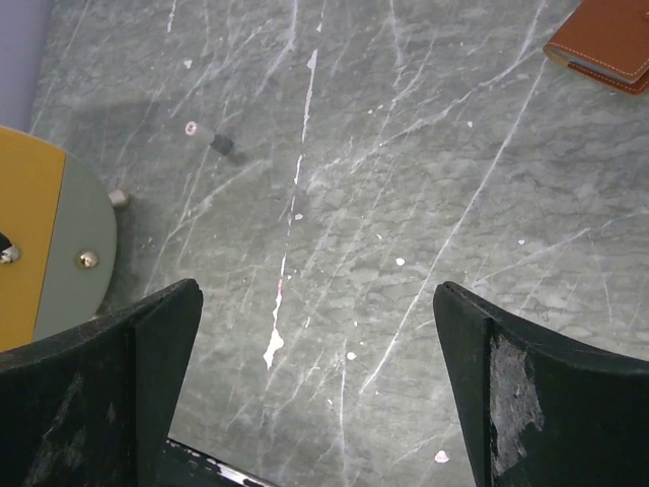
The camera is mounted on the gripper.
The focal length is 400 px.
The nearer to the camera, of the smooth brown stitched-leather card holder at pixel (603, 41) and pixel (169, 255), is the smooth brown stitched-leather card holder at pixel (603, 41).
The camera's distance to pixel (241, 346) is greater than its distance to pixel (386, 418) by 7 centimeters.
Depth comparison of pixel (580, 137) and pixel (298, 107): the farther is pixel (298, 107).
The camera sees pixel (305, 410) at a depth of 37 centimeters.
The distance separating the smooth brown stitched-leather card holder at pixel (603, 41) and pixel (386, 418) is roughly 33 centimeters.
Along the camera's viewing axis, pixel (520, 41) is 33 centimeters out.
